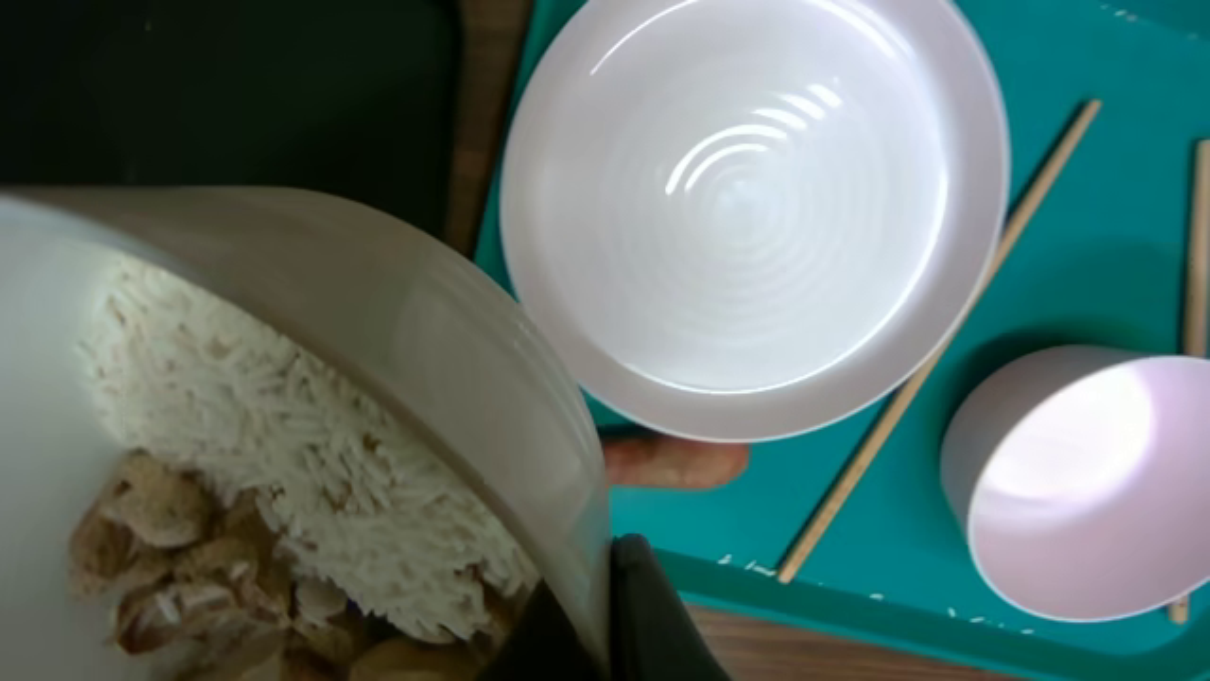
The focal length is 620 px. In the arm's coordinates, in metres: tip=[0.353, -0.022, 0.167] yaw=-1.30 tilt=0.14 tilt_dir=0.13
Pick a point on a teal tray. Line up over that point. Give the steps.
Teal tray: pixel (889, 589)
Going straight down, the gripper lands at: (598, 302)
Gap right in the image ≈ 0.149 m
Gap up in the image ≈ -0.152 m
Image right, in the arm's axes = (cos(yaw), sin(yaw)) = (cos(-1.30), sin(-1.30)) = (0.267, -0.964)
Image up, in the arm's axes = (-sin(yaw), cos(yaw)) = (0.964, 0.267)
Move = gap right × image right + gap up × image up = 0.149 × (0.267, -0.964) + (-0.152) × (0.964, 0.267) = (-0.107, -0.184) m
Target = tip + move = (0.353, -0.022) + (-0.107, -0.184) = (0.246, -0.206) m
Distance to move = √((-0.107)² + (-0.184)²) = 0.213 m
Lined up before moving (within 0.02 m)? 0.213 ≥ 0.02, so no
